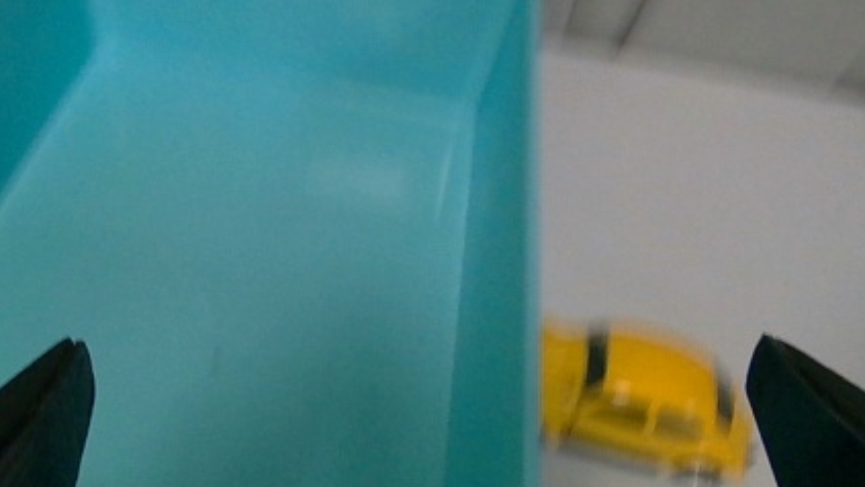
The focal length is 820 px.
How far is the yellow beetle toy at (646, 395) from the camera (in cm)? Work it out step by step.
Actual size ≈ 4.9 cm
Opposite edges: (630, 461), (662, 336)
Size in pixels = √((662 - 630)² + (461 - 336)²) = 129 px
Distance = focal length · actual size / size in pixels = 820 · 4.9 / 129 = 31.1 cm
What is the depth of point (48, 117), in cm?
41.4
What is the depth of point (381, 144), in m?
0.434
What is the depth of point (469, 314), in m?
0.338
